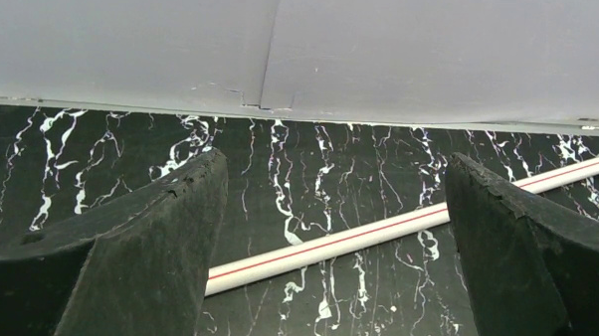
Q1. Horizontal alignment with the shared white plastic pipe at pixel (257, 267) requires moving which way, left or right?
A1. Left.

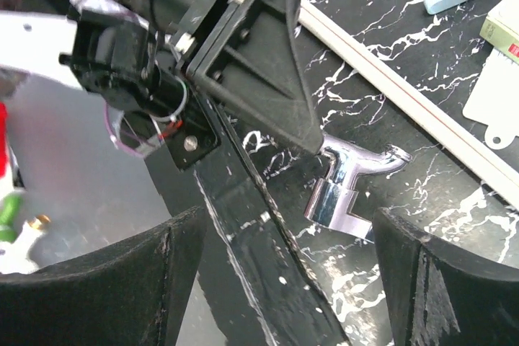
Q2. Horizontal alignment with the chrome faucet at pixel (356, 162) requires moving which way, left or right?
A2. Right.

